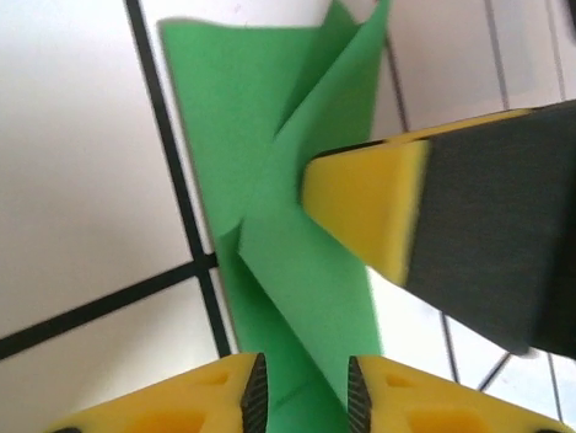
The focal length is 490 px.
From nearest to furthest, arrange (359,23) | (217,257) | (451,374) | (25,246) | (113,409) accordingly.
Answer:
(113,409) < (25,246) < (217,257) < (359,23) < (451,374)

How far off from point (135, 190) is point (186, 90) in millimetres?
28

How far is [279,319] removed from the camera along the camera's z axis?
0.133 meters

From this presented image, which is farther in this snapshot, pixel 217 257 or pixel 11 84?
pixel 217 257

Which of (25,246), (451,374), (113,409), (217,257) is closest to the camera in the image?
(113,409)

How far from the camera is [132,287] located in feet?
0.344

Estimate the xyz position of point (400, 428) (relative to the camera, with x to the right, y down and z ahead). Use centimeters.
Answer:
(1.5, 2.8, 6.4)

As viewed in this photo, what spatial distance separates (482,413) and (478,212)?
5.2 centimetres

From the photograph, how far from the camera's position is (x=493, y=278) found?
0.362 ft

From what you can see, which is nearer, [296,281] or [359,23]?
[296,281]

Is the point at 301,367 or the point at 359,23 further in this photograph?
the point at 359,23

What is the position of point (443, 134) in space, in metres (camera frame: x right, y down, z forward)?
(0.035, -0.018, 0.108)

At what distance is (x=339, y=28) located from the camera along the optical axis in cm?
15.7

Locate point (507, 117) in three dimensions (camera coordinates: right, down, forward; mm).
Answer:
(49, -22, 106)

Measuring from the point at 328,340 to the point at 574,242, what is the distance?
69 millimetres

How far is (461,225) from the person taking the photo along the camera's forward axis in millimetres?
110

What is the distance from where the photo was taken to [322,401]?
143 millimetres

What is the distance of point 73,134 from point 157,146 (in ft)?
0.061

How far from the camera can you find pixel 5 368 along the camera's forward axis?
0.088 metres

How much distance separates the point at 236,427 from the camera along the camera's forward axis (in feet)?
0.220

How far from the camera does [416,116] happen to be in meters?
0.187

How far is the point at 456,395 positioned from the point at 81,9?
0.331 ft

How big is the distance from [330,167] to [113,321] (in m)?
0.065
